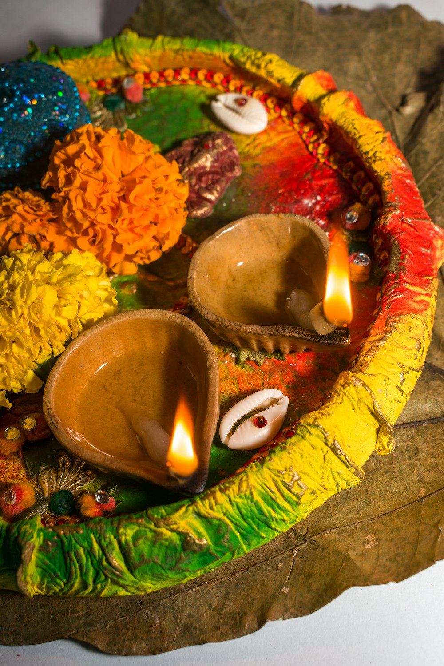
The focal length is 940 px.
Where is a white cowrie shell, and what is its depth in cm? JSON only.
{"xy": [248, 427], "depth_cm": 28.3}
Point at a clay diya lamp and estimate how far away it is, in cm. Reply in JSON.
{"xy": [139, 398], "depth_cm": 29.7}
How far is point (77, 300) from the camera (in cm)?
29.2
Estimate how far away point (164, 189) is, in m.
0.314
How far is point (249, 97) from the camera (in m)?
0.370
